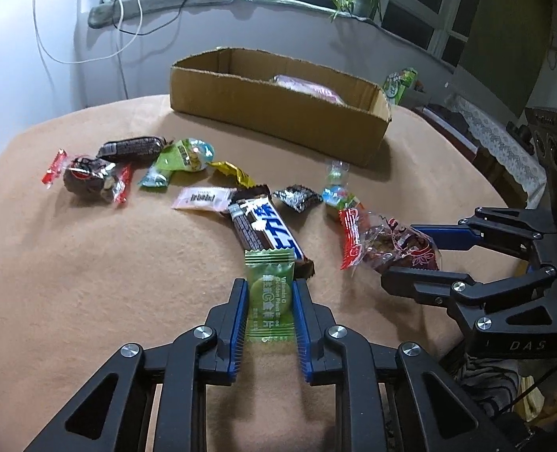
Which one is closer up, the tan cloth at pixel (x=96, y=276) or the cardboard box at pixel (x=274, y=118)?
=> tan cloth
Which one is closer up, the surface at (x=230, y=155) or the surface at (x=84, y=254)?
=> surface at (x=84, y=254)
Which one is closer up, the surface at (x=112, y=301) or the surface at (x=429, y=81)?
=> surface at (x=112, y=301)
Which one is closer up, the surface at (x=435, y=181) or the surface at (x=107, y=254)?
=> surface at (x=107, y=254)
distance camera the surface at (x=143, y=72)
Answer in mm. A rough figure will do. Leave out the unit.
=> 533
